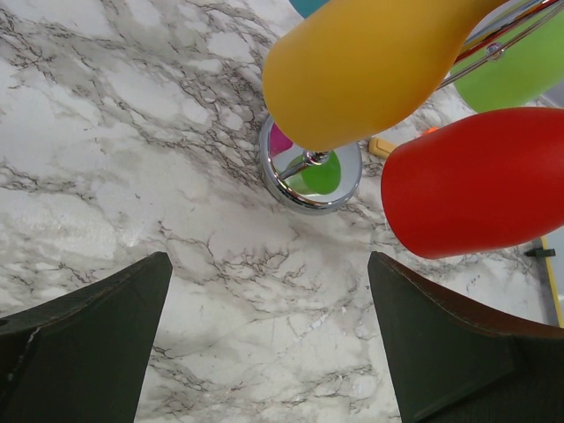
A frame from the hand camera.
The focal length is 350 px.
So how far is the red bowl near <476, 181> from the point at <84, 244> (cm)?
About 31.9 centimetres.
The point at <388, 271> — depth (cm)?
About 12.2 centimetres.
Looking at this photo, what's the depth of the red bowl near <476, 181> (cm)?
Around 18.1 centimetres.
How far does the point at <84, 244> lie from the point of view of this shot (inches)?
I'd say 12.4 inches.
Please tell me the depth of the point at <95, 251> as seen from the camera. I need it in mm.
The depth is 318 millimetres.
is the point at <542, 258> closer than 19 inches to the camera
no
